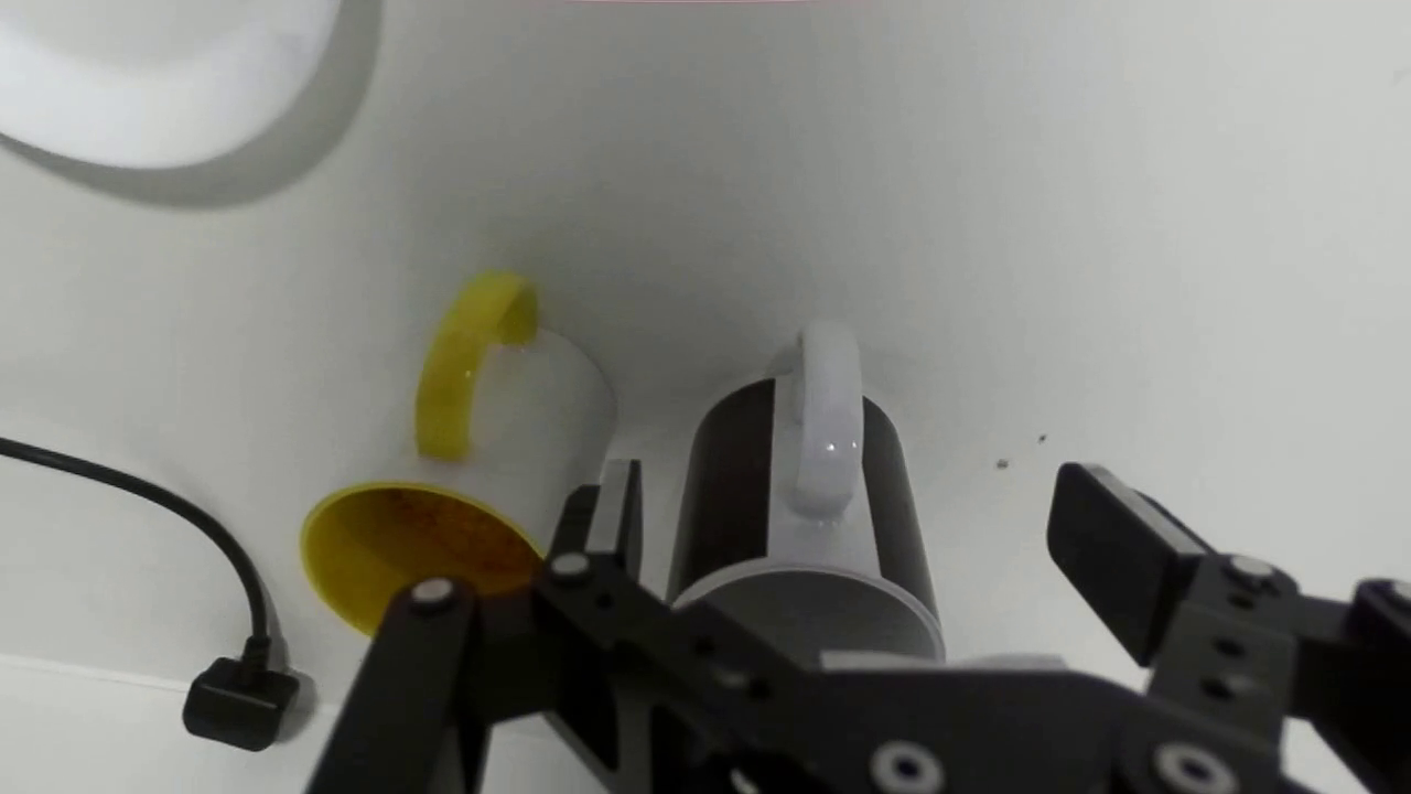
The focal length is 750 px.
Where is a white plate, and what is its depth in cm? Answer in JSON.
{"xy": [144, 81], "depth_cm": 24.1}
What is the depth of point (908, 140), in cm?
23.5
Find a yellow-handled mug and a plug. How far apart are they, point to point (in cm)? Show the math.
Yellow-handled mug: at (413, 527), depth: about 27.1 cm
Plug: at (243, 693), depth: about 39.5 cm
Gap across the image: about 17.4 cm
Depth gap = 39.5 - 27.1 = 12.4 cm
Distance = sqrt(gap across the image^2 + depth gap^2) = sqrt(17.4^2 + 12.4^2) = 21.4 cm
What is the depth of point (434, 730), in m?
0.083
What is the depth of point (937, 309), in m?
0.268
